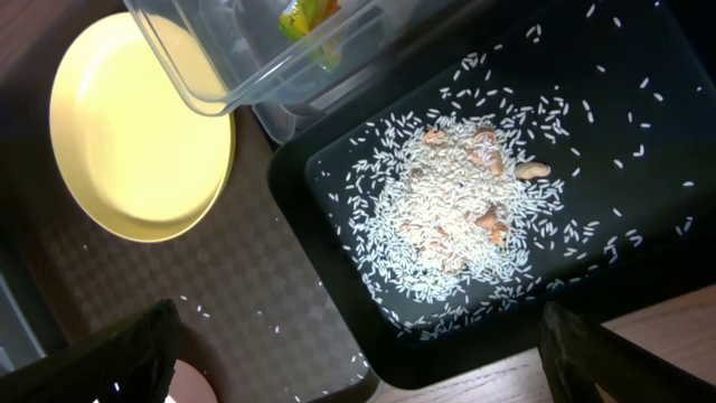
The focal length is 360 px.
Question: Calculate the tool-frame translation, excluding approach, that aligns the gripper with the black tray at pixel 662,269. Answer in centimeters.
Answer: 18.4 right, 5.6 down

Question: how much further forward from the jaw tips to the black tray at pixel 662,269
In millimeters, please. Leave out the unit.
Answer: 108

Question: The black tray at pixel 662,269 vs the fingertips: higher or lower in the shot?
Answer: higher

